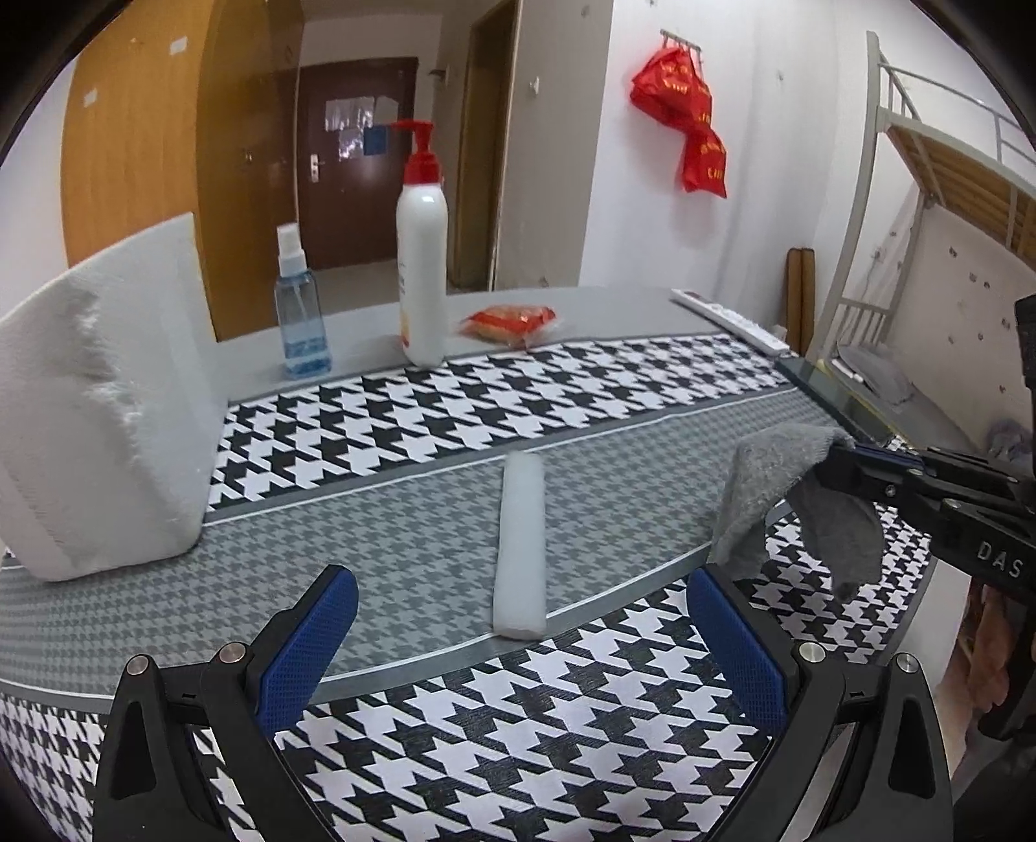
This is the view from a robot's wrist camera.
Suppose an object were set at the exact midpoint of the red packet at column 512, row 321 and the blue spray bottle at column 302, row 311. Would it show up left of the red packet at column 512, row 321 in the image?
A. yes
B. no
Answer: A
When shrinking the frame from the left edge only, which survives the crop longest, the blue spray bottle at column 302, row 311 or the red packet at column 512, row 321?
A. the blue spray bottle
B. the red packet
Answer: B
